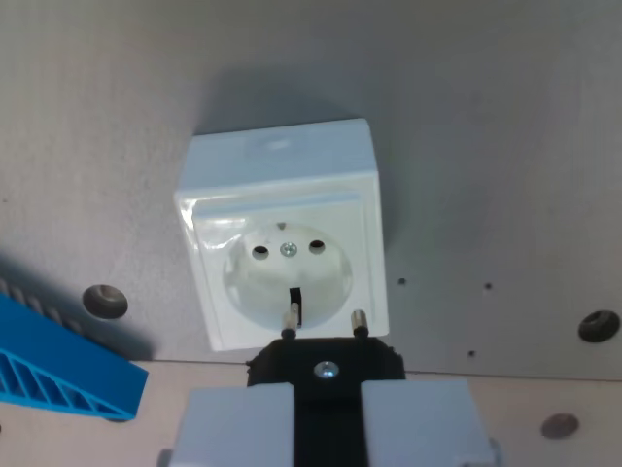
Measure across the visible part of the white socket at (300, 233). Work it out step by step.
Real size ≈ 5.9 cm
Edge pixels: (186, 245), (380, 226)
Size in pixels = √((380 − 186)² + (245 − 226)²) = 195 px
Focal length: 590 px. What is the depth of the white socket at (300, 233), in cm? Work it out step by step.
Depth = focal length × real size / size in pixels = 590 × 5.9 / 195 = 17.9 cm
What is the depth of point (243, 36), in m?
0.20
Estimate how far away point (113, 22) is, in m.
0.19
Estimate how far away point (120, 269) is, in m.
0.24
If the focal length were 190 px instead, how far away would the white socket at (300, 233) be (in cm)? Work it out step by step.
Depth = focal length × real size / size in pixels = 190 × 5.9 / 195 = 5.7 cm
